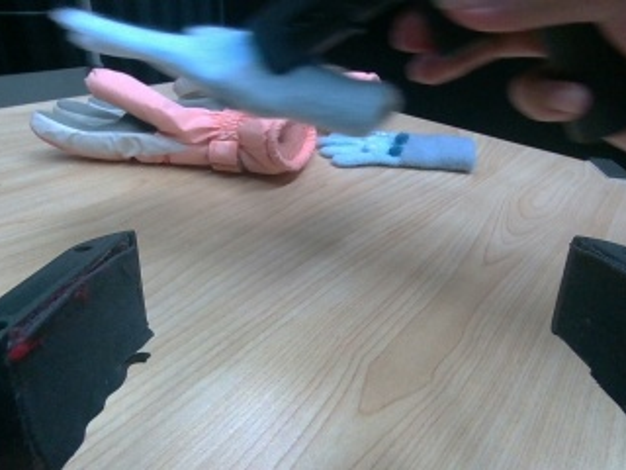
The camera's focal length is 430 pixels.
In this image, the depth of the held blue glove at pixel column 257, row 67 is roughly seven inches.
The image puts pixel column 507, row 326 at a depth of eight inches.
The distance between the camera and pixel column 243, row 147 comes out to twelve inches.
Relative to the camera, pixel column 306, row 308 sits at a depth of eight inches.
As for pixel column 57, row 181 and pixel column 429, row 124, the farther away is pixel column 429, row 124.
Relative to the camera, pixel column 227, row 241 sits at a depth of ten inches.
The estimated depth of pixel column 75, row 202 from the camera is eleven inches.
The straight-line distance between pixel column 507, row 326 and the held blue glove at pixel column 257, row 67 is six inches.
